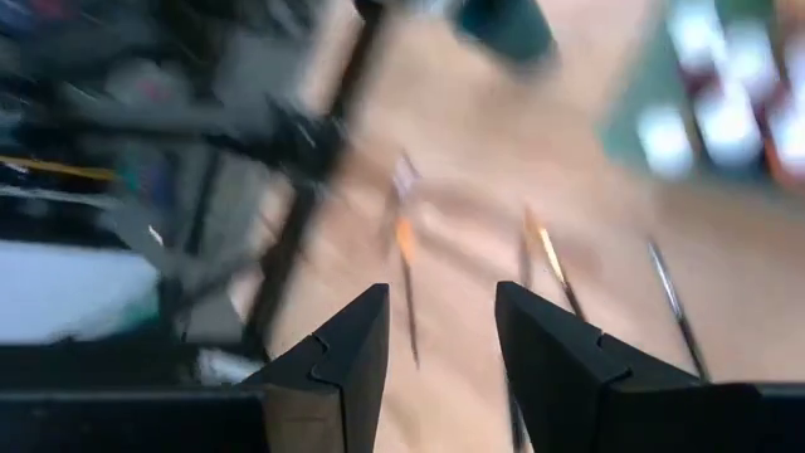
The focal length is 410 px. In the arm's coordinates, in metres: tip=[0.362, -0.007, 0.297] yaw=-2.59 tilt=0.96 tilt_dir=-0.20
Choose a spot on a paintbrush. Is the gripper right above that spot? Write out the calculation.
Paintbrush: at (672, 297)
Where the gripper would land: (706, 314)
Offset right in the picture ≈ -0.022 m
Offset up in the picture ≈ 0.014 m
Picture right, in the arm's axes = (cos(yaw), sin(yaw)) = (cos(-2.59), sin(-2.59)) = (-0.852, -0.524)
Picture up, in the arm's axes = (-sin(yaw), cos(yaw)) = (0.524, -0.852)
Move = offset right * picture right + offset up * picture up = -0.022 * (-0.852, -0.524) + 0.014 * (0.524, -0.852) = (0.026, 0.000) m
New position = tip + move = (0.362, -0.007) + (0.026, 0.000) = (0.388, -0.007) m
Distance to move = sqrt(0.026^2 + 0.000^2) = 0.026 m
Lined up (within 0.02 m)? 0.026 >= 0.02, so no
